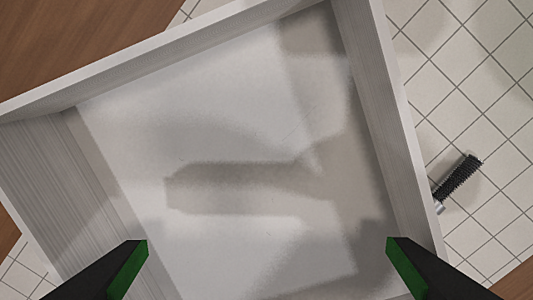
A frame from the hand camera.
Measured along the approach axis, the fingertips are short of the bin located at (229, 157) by thirty-five millimetres.
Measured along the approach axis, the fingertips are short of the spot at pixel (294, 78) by thirty-four millimetres.
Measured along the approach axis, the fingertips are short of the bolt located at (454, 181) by twenty-six millimetres.
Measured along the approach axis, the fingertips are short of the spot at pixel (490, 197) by thirty-three millimetres.
